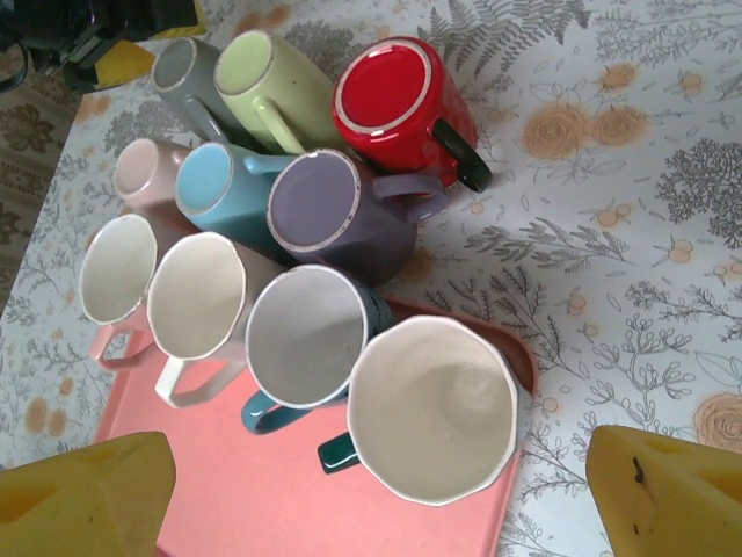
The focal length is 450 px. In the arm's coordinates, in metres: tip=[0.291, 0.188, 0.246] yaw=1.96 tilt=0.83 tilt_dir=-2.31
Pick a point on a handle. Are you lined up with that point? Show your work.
Handle: pixel (472, 171)
Where the gripper would land if lowered vertically: (527, 425)
Gap right in the image ≈ -0.012 m
Gap up in the image ≈ 0.163 m
Image right, in the arm's axes = (cos(yaw), sin(yaw)) = (cos(1.96), sin(1.96)) = (-0.379, 0.925)
Image up, in the arm's axes = (-sin(yaw), cos(yaw)) = (-0.925, -0.379)
Move = gap right · image right + gap up · image up = -0.012 · (-0.379, 0.925) + 0.163 · (-0.925, -0.379) = (-0.146, -0.073) m
New position = tip + move = (0.291, 0.188) + (-0.146, -0.073) = (0.145, 0.115) m
Distance to move = √((-0.146)² + (-0.073)²) = 0.163 m
Lined up (within 0.02 m)? 0.163 ≥ 0.02, so no
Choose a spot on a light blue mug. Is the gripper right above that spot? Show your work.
Light blue mug: pixel (225, 180)
Where the gripper would land if lowered vertically: (527, 425)
Gap right in the image ≈ -0.170 m
Gap up in the image ≈ 0.166 m
Image right, in the arm's axes = (cos(yaw), sin(yaw)) = (cos(1.96), sin(1.96)) = (-0.379, 0.925)
Image up, in the arm's axes = (-sin(yaw), cos(yaw)) = (-0.925, -0.379)
Move = gap right · image right + gap up · image up = -0.170 · (-0.379, 0.925) + 0.166 · (-0.925, -0.379) = (-0.089, -0.220) m
New position = tip + move = (0.291, 0.188) + (-0.089, -0.220) = (0.202, -0.032) m
Distance to move = √((-0.089)² + (-0.220)²) = 0.237 m
Lined up (within 0.02 m)? 0.237 ≥ 0.02, so no
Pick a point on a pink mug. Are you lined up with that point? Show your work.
Pink mug: pixel (124, 254)
Where the gripper would land if lowered vertically: (527, 425)
Gap right in the image ≈ -0.278 m
Gap up in the image ≈ 0.131 m
Image right, in the arm's axes = (cos(yaw), sin(yaw)) = (cos(1.96), sin(1.96)) = (-0.379, 0.925)
Image up, in the arm's axes = (-sin(yaw), cos(yaw)) = (-0.925, -0.379)
Move = gap right · image right + gap up · image up = -0.278 · (-0.379, 0.925) + 0.131 · (-0.925, -0.379) = (-0.016, -0.307) m
New position = tip + move = (0.291, 0.188) + (-0.016, -0.307) = (0.275, -0.119) m
Distance to move = √((-0.016)² + (-0.307)²) = 0.307 m
Lined up (within 0.02 m)? 0.307 ≥ 0.02, so no
